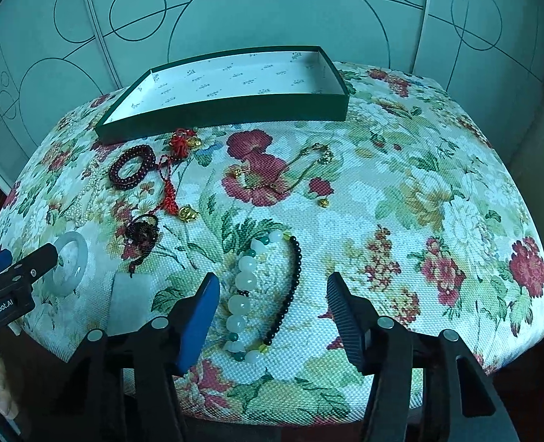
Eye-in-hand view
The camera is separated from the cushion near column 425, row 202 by 17.8 cm.
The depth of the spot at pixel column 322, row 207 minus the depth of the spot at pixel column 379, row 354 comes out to 11.7 cm.
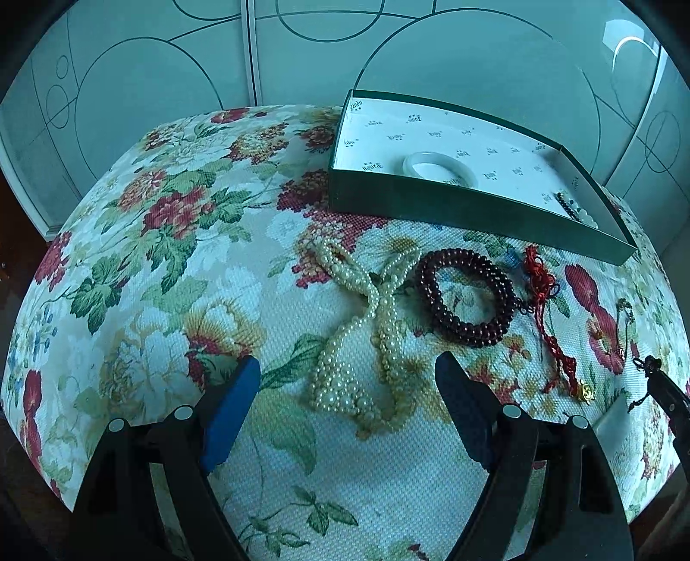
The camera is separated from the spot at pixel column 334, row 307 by 14.0 cm.
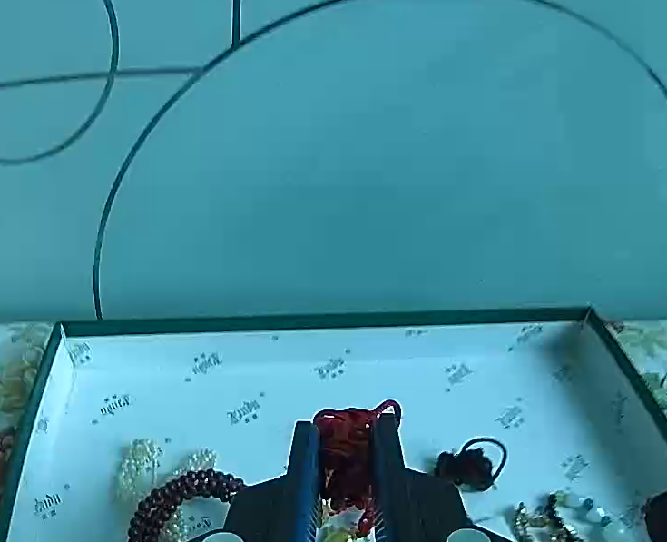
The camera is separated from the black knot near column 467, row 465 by 25.9 cm.
